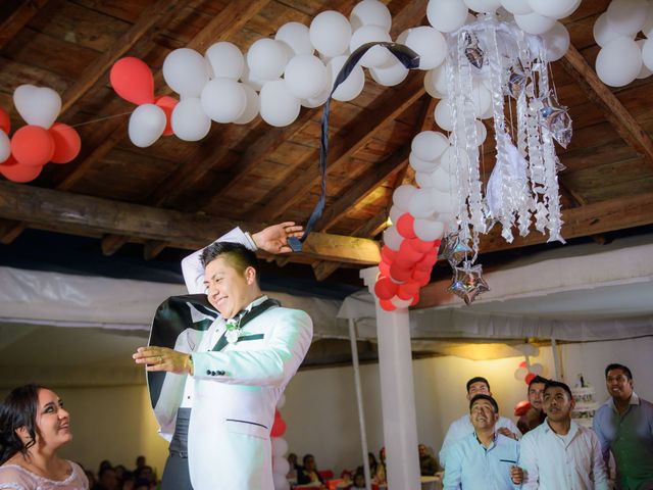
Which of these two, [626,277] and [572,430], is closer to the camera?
[572,430]

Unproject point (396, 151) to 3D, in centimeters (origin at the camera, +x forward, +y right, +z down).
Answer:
(485, 48, -64)

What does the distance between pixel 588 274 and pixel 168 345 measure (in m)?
3.19

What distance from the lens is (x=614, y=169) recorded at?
15.5 feet

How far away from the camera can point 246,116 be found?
113 inches

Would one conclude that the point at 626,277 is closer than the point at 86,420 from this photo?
Yes

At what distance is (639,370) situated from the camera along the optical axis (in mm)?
7469

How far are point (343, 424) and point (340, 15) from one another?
7413 millimetres

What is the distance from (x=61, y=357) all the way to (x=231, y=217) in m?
3.38

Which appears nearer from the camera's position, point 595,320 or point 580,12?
point 580,12

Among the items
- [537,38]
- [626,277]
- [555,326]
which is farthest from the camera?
[555,326]

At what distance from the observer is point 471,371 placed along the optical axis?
28.9 feet

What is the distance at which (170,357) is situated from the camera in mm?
1607

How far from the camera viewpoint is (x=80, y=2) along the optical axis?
3043 millimetres

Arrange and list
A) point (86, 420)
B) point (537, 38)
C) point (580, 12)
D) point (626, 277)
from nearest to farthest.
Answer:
point (537, 38)
point (580, 12)
point (626, 277)
point (86, 420)

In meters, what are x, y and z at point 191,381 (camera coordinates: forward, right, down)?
(2.06, -0.39, 0.40)

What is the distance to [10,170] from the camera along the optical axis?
9.73 feet

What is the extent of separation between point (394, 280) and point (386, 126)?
38.9 inches

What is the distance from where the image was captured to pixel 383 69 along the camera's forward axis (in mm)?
2674

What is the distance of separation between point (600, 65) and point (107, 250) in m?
3.13

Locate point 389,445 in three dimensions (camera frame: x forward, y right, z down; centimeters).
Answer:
(499, 44, 141)

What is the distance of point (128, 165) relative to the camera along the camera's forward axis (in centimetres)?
412

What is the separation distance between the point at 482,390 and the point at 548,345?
406 cm
